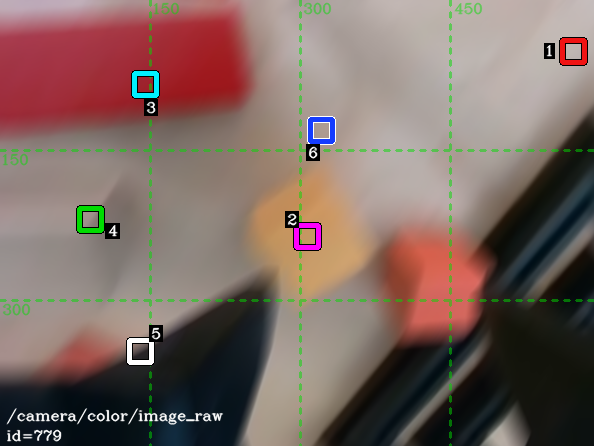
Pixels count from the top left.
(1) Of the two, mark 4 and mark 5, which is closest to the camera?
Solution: mark 5
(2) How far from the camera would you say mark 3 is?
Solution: 0.115 meters
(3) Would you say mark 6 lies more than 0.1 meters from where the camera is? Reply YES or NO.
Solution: YES
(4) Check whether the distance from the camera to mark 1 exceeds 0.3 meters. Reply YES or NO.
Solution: NO
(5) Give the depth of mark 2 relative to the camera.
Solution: 0.128 meters
